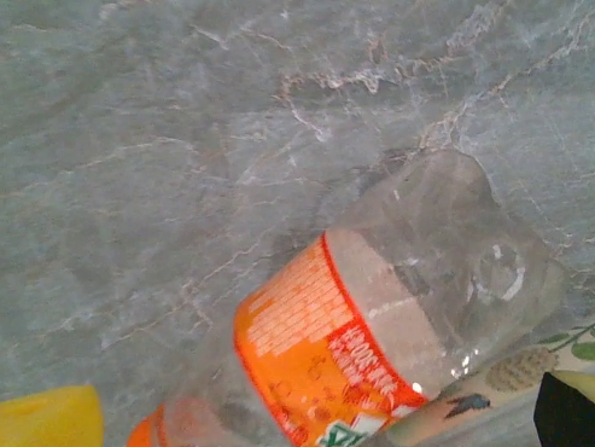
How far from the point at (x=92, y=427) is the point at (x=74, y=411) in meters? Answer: 0.008 metres
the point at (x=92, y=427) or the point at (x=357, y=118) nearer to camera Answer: the point at (x=92, y=427)
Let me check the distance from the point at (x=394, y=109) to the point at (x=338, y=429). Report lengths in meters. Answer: 0.107 metres
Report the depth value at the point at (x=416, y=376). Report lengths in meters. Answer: 0.118 metres
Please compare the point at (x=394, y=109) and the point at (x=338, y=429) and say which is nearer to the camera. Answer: the point at (x=338, y=429)
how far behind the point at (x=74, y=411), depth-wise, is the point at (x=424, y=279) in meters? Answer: 0.030 metres
